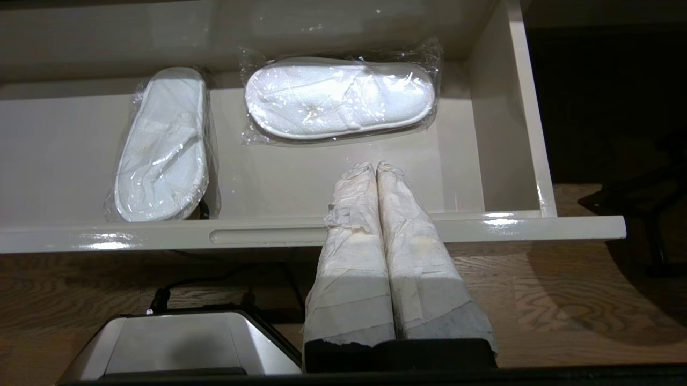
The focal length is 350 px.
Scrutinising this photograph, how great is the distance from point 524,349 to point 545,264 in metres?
0.21

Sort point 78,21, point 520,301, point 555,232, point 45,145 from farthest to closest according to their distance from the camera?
1. point 520,301
2. point 45,145
3. point 78,21
4. point 555,232

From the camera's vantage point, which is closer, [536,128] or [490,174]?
[536,128]

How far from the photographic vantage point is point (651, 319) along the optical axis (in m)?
0.82

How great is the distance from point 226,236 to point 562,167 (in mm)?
906

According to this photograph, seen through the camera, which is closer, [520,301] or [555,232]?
[555,232]

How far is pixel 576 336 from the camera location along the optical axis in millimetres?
812

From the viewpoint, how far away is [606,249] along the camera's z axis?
0.87m

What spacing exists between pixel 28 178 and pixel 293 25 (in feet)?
1.55

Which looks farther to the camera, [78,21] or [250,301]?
[250,301]

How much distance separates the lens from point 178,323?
60.0cm

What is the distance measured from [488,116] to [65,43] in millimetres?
596

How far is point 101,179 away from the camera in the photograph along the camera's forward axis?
521 millimetres

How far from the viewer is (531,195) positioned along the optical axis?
372 millimetres

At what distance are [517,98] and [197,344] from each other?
0.61 m

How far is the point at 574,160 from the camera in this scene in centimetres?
91.1

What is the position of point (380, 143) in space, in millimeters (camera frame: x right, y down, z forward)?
(53, -79, 526)

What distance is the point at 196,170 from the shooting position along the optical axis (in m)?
0.46

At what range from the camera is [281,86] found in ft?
1.68

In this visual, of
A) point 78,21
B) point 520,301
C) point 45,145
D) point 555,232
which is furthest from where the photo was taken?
point 520,301

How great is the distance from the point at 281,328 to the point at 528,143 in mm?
697

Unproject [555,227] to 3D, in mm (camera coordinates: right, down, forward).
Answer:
(200, 30, 327)

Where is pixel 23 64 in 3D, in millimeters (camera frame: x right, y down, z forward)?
(-493, -201, 525)
